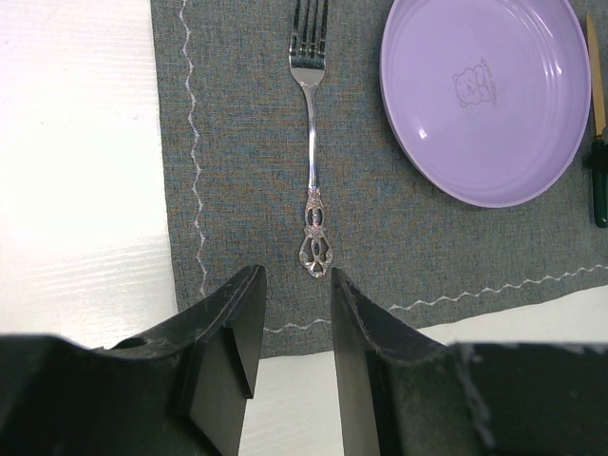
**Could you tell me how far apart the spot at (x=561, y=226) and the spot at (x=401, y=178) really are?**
The spot at (x=561, y=226) and the spot at (x=401, y=178) sit about 176 mm from each other.

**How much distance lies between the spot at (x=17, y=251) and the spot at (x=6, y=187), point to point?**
Measured point to point, the spot at (x=17, y=251) and the spot at (x=6, y=187) are 38 mm apart.

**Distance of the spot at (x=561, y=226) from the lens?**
The spot at (x=561, y=226) sits 344 mm from the camera.

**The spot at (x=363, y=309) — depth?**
The camera sees the spot at (x=363, y=309) at a depth of 97 mm.

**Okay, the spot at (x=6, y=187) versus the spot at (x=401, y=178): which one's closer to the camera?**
Weighing the spot at (x=6, y=187) against the spot at (x=401, y=178) for camera distance, the nearer is the spot at (x=6, y=187).

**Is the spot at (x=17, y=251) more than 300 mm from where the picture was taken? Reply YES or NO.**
NO

